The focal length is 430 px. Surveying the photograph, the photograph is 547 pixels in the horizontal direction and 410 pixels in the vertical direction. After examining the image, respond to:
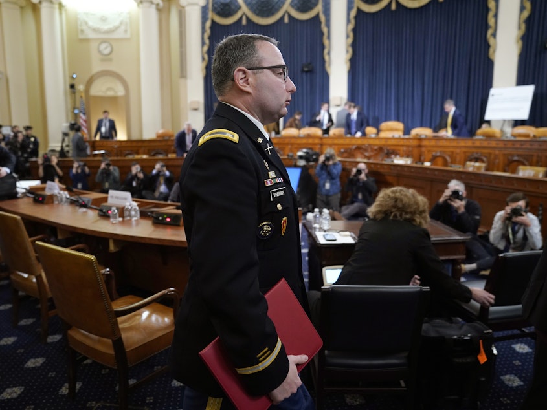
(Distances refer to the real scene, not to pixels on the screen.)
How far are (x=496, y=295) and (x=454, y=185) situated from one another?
6.46ft

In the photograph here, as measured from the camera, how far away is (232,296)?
83 cm

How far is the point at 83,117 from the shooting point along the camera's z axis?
10633mm

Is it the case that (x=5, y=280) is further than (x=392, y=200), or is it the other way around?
(x=5, y=280)

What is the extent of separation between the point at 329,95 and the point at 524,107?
171 inches

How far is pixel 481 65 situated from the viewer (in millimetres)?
9172

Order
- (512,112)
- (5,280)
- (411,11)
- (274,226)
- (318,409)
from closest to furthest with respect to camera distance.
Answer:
(274,226), (318,409), (5,280), (512,112), (411,11)

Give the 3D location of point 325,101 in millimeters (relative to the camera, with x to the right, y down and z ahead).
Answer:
(1298, -2589, 10734)

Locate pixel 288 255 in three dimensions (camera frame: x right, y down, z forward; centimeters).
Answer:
(4, 13, 106)

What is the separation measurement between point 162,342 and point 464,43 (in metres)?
9.67

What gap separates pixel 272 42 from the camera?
1.04 m

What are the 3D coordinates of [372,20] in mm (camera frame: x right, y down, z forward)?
(2362, -4408, 10211)

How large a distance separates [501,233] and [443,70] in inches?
281

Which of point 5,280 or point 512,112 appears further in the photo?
point 512,112

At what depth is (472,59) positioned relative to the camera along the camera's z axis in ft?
30.5

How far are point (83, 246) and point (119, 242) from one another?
0.24 m

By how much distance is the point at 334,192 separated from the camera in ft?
20.3

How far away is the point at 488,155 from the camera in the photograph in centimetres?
655

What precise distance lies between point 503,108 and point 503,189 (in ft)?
14.6

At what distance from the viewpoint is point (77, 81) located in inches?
452

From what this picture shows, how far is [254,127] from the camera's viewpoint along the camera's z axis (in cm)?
101

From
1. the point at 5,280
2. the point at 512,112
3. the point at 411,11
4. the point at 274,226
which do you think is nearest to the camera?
the point at 274,226

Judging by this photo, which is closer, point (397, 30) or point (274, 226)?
point (274, 226)
